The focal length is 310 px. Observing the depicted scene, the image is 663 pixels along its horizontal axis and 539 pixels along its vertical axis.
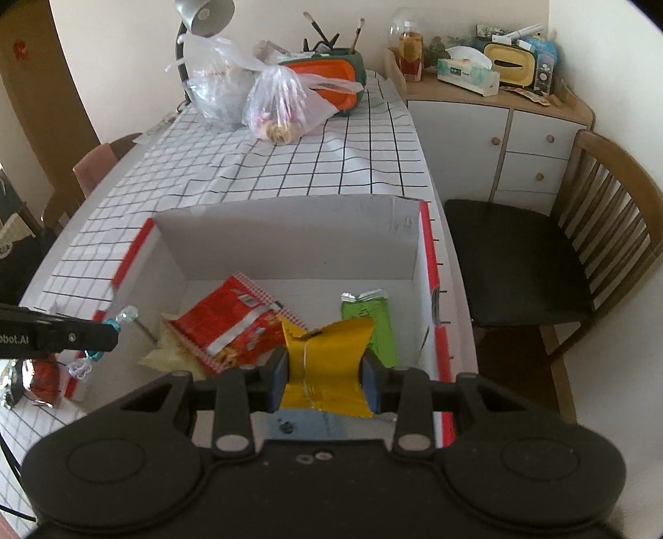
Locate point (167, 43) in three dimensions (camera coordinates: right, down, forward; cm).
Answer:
(-56.5, -84.9, 73.9)

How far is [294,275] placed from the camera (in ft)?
1.115

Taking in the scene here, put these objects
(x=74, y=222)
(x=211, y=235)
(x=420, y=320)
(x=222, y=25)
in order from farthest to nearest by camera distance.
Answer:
1. (x=222, y=25)
2. (x=74, y=222)
3. (x=211, y=235)
4. (x=420, y=320)

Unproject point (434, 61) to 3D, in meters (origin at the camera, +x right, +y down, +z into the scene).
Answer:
(0.311, -0.638, 0.684)

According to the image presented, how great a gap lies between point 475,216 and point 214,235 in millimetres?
781

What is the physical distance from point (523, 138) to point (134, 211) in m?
0.963

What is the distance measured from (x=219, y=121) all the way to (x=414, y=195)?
53.0cm

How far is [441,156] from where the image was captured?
0.756m

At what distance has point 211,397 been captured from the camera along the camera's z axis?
0.278 feet

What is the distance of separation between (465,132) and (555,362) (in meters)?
0.855

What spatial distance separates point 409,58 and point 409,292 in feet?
2.319

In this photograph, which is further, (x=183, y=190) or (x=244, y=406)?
(x=183, y=190)

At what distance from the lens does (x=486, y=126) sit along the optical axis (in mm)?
659

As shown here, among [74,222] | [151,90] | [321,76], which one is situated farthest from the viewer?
[151,90]

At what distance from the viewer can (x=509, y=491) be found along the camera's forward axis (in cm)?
3.8

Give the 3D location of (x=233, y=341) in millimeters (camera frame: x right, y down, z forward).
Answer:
(-81, 51, 256)

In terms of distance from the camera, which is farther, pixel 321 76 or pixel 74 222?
pixel 74 222

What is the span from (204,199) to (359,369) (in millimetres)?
450

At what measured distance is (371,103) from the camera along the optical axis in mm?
656

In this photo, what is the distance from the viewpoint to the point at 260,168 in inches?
20.36

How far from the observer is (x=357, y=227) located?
0.279 metres

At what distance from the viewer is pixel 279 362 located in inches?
4.41

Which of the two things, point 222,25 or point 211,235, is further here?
point 222,25
